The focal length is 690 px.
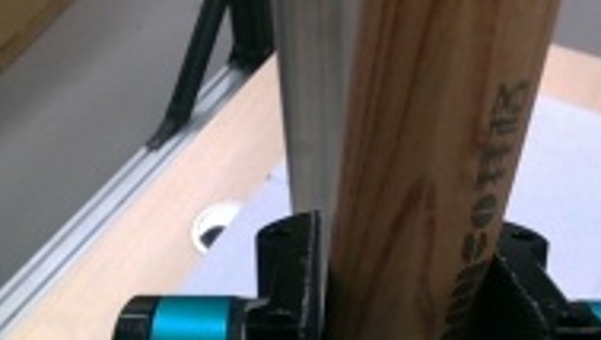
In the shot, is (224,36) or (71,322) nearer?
(71,322)

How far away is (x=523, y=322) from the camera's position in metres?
0.078

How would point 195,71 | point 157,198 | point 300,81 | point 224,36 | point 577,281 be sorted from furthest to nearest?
point 224,36 → point 195,71 → point 157,198 → point 577,281 → point 300,81

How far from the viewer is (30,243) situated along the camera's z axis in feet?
4.312

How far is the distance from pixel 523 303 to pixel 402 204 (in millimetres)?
18

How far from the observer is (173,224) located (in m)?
0.534

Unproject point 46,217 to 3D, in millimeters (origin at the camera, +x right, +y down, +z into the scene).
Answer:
(-492, 95, 1355)

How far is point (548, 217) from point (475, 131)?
0.458 metres

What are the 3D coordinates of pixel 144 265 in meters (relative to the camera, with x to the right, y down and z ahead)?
(-0.113, 0.070, 0.502)

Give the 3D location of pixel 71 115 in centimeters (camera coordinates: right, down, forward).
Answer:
(-50.3, -11.6, 156.1)

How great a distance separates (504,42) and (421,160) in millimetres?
15

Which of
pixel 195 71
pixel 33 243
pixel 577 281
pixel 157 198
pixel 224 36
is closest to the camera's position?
pixel 577 281

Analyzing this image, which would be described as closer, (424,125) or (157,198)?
(424,125)

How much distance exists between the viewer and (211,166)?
22.75 inches

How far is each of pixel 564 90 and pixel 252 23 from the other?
3.349ft

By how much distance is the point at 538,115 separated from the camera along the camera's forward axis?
0.580m

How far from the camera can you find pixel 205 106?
1561mm

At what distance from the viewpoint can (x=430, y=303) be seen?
8.7 cm

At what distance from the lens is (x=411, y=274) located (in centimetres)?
8.5

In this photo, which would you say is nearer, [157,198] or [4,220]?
[157,198]

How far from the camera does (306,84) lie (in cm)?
14.4

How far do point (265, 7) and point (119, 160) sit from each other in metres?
0.459

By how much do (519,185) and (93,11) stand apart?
1.552m
